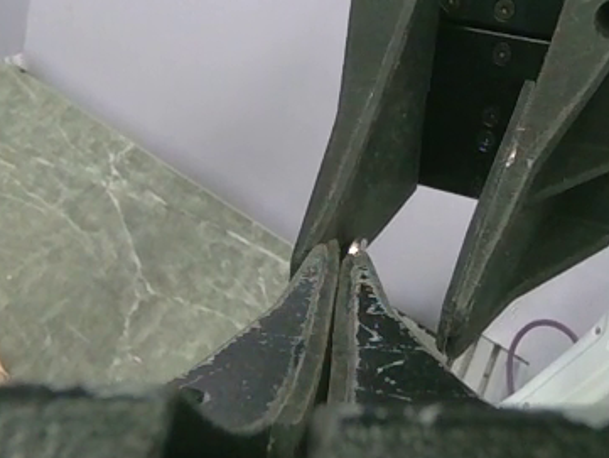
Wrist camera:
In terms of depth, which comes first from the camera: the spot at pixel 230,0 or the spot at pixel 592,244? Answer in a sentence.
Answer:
Out of the spot at pixel 230,0 and the spot at pixel 592,244, closest to the camera is the spot at pixel 592,244.
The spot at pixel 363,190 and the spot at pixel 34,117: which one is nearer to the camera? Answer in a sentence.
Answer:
Of the spot at pixel 363,190 and the spot at pixel 34,117, the camera is closer to the spot at pixel 363,190.
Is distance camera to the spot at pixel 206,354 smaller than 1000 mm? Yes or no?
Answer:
yes
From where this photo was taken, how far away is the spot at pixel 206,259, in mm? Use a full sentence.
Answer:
The distance from the camera to the spot at pixel 206,259 comes out to 873 mm.
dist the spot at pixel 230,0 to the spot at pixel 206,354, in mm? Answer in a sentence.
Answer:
The actual distance between the spot at pixel 230,0 and the spot at pixel 206,354 is close to 401 mm.
